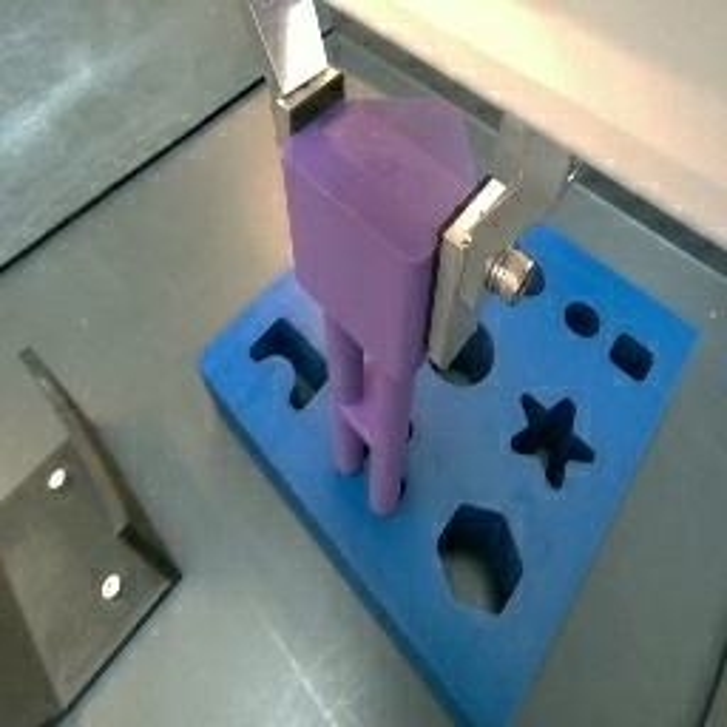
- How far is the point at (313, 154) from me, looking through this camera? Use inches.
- 4.9 in
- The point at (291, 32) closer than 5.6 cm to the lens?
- no
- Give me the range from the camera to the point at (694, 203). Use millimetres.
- 62 mm
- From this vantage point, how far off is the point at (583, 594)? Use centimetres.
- 26.3 cm
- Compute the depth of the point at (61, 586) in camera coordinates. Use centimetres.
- 27.1 cm
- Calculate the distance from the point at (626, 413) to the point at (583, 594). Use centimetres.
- 8.5 cm
